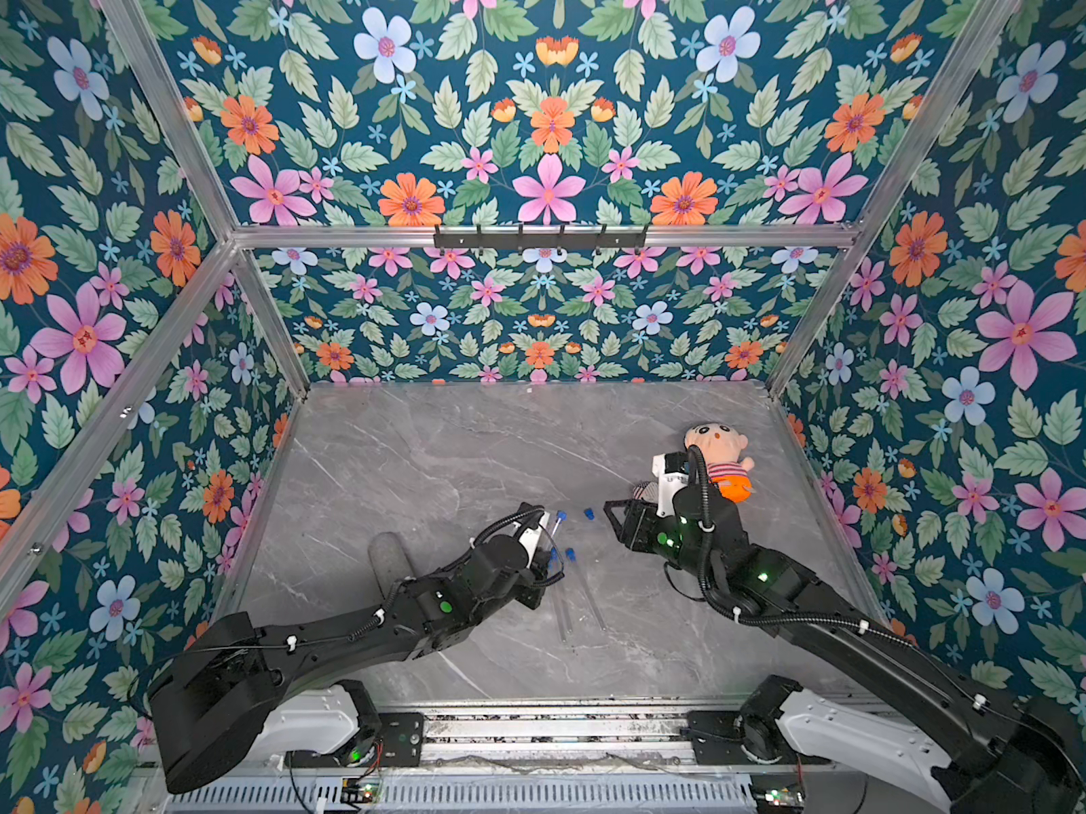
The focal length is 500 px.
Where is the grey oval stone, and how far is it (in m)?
(389, 560), 0.910 m
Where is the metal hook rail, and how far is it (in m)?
(480, 241), 0.942 m
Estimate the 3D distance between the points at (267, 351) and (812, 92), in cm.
114.1
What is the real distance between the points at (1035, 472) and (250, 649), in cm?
96.7
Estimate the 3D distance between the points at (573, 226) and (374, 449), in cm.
62.6
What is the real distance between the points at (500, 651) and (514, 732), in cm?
12.1
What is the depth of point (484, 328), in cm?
114.6
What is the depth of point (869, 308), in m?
0.954
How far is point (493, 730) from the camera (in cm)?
76.8
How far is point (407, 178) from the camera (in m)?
0.879
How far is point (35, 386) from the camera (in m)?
0.591
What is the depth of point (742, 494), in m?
0.982
